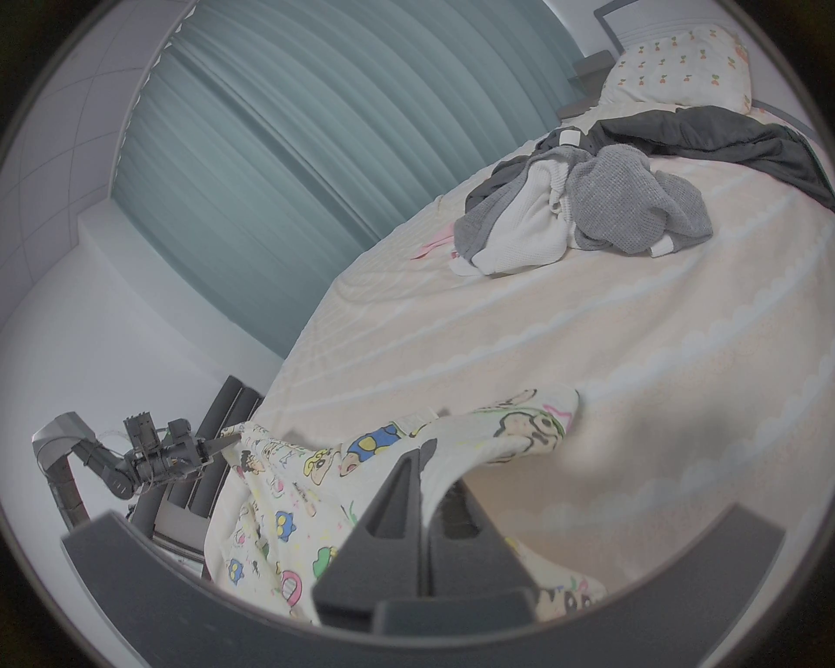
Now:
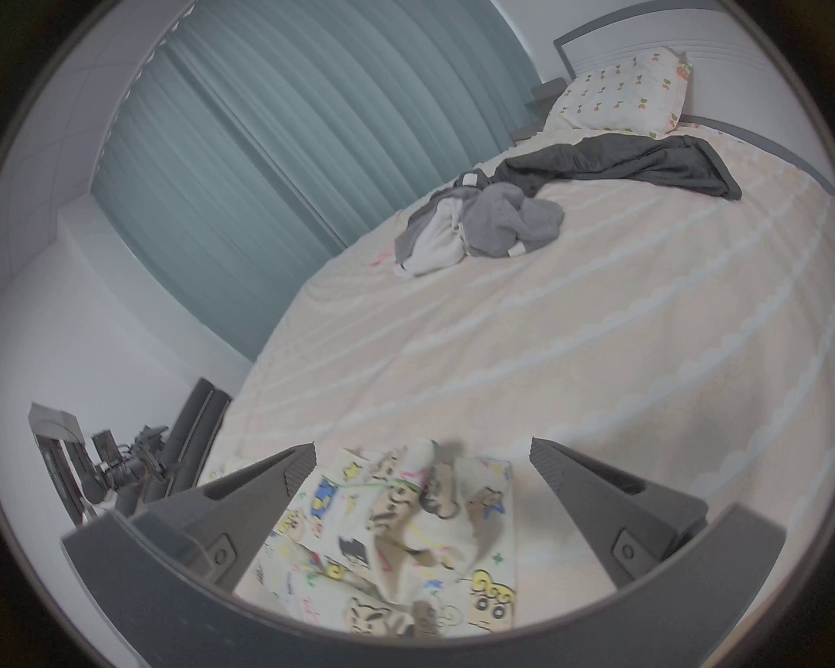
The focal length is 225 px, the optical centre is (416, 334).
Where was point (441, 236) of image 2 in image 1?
[535, 217]
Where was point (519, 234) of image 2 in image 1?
[673, 222]
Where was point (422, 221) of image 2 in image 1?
[503, 195]
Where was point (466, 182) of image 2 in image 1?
[565, 140]
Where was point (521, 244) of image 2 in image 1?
[668, 239]
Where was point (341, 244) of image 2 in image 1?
[374, 237]
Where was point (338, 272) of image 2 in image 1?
[372, 267]
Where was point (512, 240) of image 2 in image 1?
[660, 231]
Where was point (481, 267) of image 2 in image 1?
[608, 269]
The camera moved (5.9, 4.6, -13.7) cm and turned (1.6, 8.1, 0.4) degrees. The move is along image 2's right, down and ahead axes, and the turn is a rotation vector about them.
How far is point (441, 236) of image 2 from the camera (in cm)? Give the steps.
Match in image 1: (535, 217)
Lens distortion: too large to triangulate
Estimated depth ~ 37.9 cm
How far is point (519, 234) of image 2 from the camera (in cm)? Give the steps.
Match in image 1: (673, 222)
Lens distortion: too large to triangulate
Estimated depth ~ 28.1 cm
